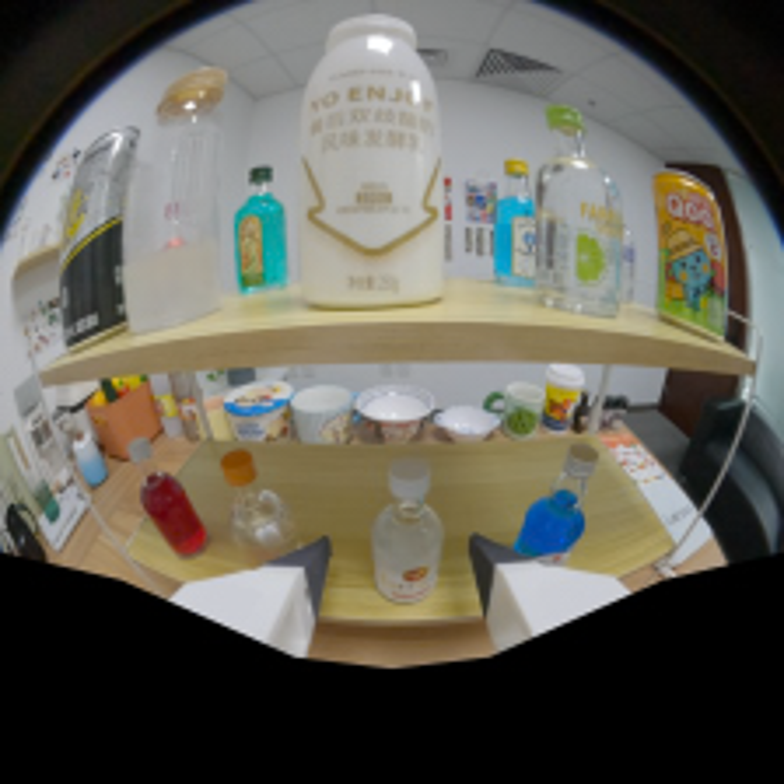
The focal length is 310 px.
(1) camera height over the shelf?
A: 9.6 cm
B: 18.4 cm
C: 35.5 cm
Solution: B
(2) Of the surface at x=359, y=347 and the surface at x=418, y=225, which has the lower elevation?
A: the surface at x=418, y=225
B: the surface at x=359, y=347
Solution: B
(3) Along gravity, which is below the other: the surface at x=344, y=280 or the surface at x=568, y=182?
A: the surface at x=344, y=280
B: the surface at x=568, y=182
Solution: A
